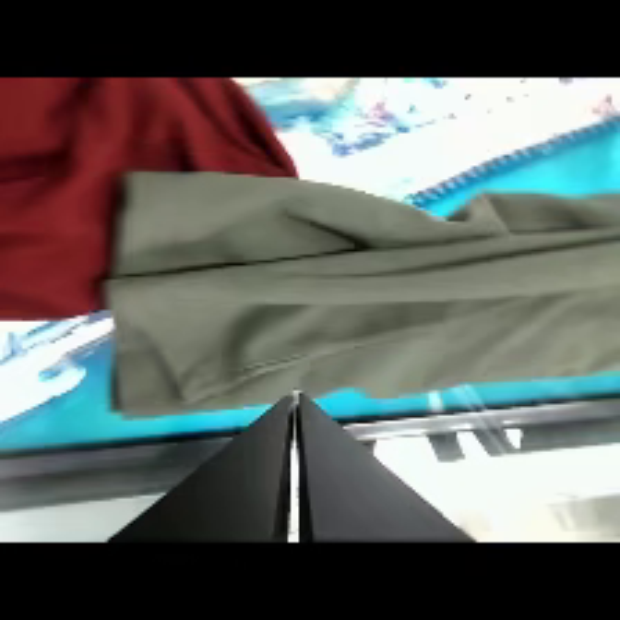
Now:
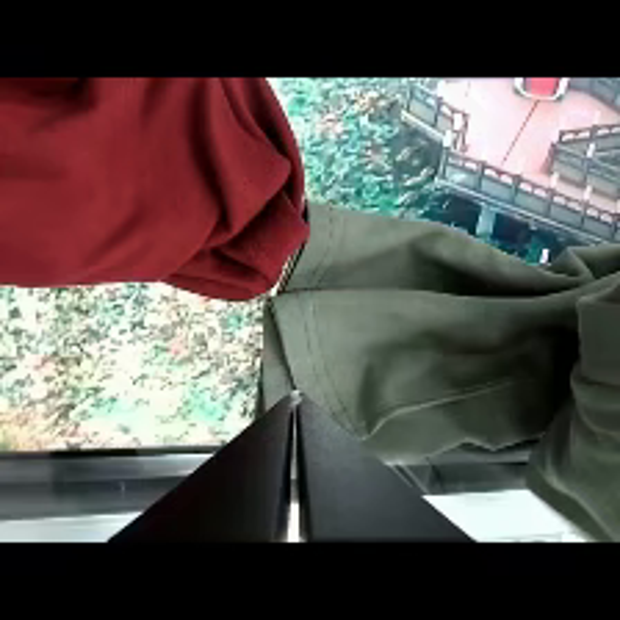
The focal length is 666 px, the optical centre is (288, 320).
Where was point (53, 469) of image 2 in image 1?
[115, 456]
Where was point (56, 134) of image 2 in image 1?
[39, 207]
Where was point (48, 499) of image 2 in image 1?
[114, 481]
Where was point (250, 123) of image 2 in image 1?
[236, 145]
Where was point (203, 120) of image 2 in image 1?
[182, 159]
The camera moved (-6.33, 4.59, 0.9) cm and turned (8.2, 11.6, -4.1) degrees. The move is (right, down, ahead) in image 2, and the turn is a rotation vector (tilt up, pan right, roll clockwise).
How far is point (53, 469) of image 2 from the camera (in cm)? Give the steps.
Match in image 1: (115, 456)
Lens distortion: small
Without the rotation = (115, 456) rotated by (-8.2, -11.6, 4.1) degrees = (-65, 555)
Parallax in x = -65 − 53 = -118 px
Pixels from centre = -65 − 288 = -353 px
Depth = (focal length × move right − pixels from centre × move ahead) ÷ parallax = (666 × (-6.33) − (-353) × 0.9) ÷ (-118) = (-4215.78 − (-317.7)) ÷ (-118) = -3898.08 ÷ (-118) = 33.0 cm
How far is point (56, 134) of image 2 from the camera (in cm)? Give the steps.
Match in image 1: (39, 207)
Lens distortion: small
Without the rotation = (39, 207) rotated by (-8.2, -11.6, 4.1) degrees = (-117, 273)
Parallax in x = -117 − 56 = -173 px
Pixels from centre = -117 − 288 = -405 px
Depth = (focal length × move right − pixels from centre × move ahead) ÷ parallax = (666 × (-6.33) − (-405) × 0.9) ÷ (-173) = (-4215.78 − (-364.5)) ÷ (-173) = -3851.28 ÷ (-173) = 22.3 cm
